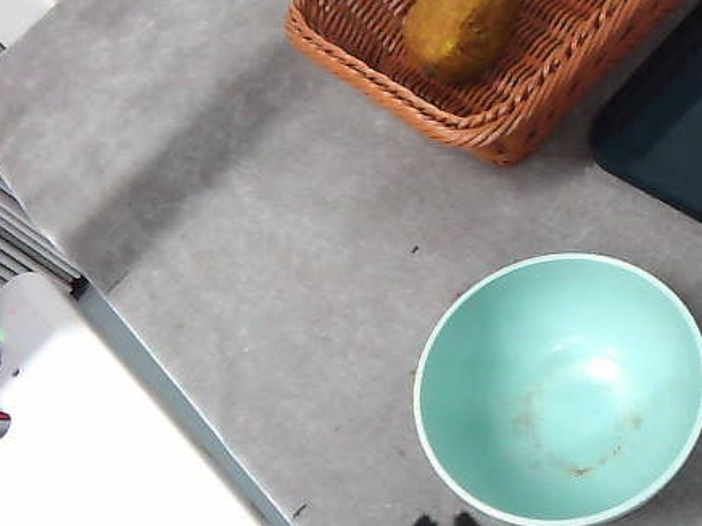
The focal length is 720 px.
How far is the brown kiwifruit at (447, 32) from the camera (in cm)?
42.9
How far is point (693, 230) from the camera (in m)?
0.36
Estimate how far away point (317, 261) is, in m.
0.44
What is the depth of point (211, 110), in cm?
52.8
